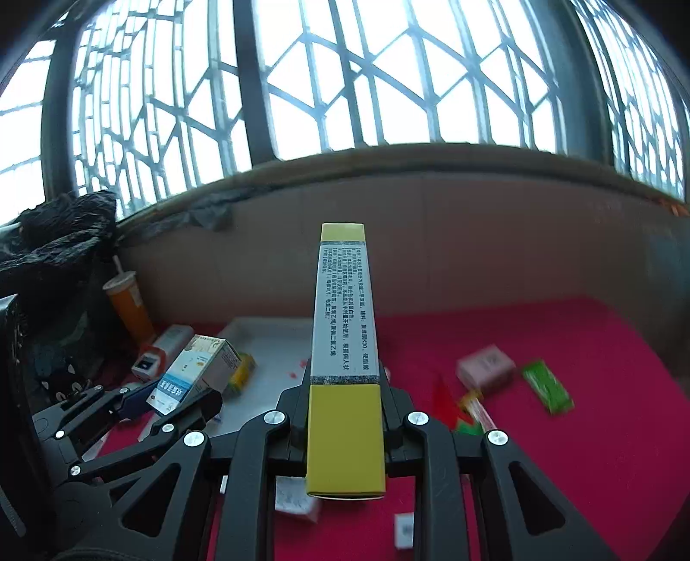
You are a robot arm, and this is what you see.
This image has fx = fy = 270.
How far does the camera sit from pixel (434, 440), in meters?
0.065 meters
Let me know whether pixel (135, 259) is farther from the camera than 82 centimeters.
no
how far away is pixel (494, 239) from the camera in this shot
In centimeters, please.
40.3 centimeters
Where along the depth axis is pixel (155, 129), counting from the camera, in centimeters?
54.3 centimeters
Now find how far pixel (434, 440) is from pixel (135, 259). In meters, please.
0.687 meters
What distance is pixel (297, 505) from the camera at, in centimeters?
20.8 centimeters
